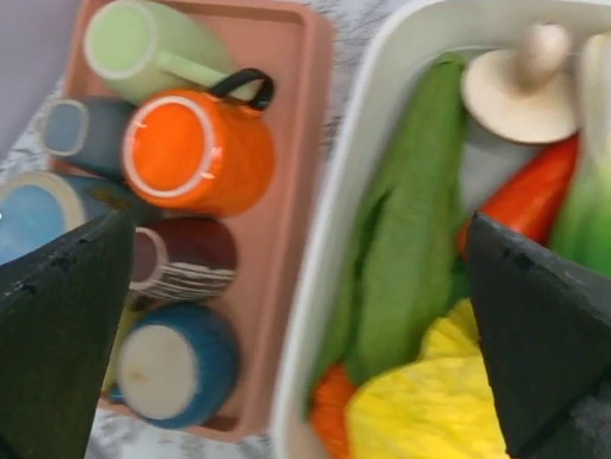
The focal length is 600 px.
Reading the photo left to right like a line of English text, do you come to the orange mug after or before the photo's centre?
before

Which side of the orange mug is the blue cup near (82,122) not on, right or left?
right

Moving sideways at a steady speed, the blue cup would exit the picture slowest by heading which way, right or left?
right

